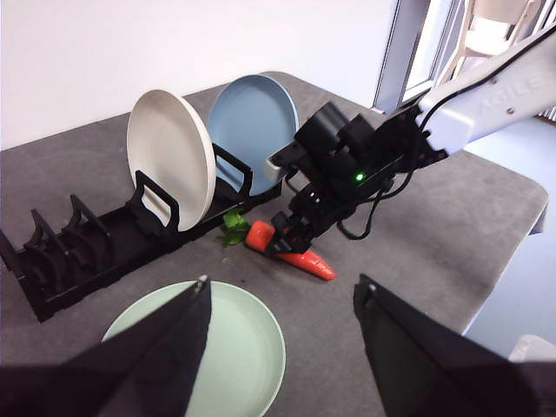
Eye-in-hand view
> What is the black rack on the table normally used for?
It is normally used for holding dishes upright.
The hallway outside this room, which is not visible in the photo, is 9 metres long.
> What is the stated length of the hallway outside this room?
9 metres
> Gripper-to-green plate at (235, 348) alignment offset, please.
left 2.2 inches, down 9.6 inches
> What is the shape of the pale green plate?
The pale green plate is round.
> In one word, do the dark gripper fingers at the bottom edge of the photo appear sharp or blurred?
Blurred
